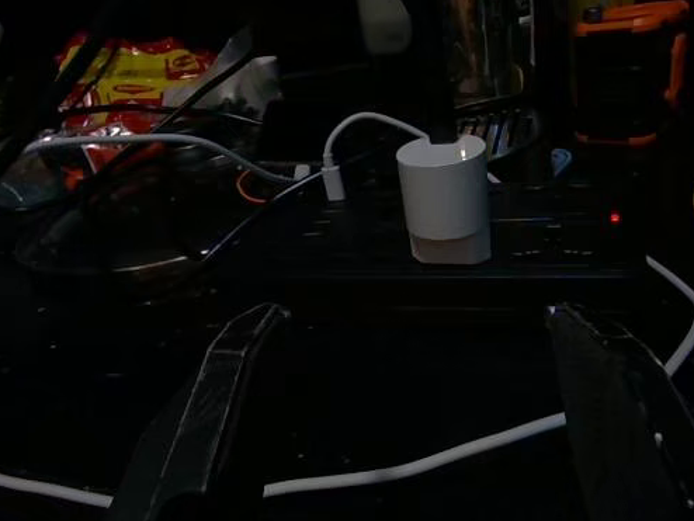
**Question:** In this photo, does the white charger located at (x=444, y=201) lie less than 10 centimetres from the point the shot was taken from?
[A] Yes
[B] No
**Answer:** [B] No

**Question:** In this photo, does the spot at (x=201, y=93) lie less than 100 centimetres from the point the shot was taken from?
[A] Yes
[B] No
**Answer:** [A] Yes

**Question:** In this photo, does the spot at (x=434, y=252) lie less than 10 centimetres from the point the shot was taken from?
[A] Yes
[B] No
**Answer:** [B] No

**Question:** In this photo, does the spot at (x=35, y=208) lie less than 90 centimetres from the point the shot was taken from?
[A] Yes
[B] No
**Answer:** [A] Yes

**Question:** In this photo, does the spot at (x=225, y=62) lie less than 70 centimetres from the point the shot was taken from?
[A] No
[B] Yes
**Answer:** [B] Yes

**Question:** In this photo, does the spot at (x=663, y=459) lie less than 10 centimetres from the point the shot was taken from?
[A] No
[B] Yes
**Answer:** [B] Yes

